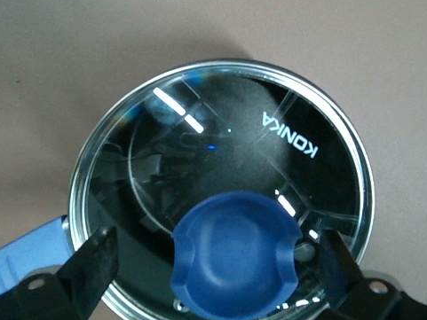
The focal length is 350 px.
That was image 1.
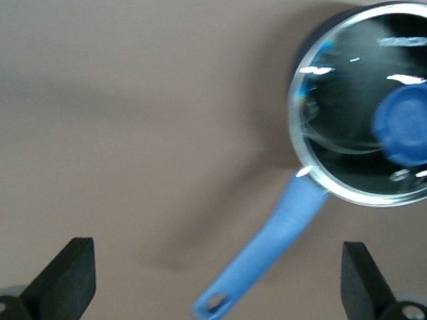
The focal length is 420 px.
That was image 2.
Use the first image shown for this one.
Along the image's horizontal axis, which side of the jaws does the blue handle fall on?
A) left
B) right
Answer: A
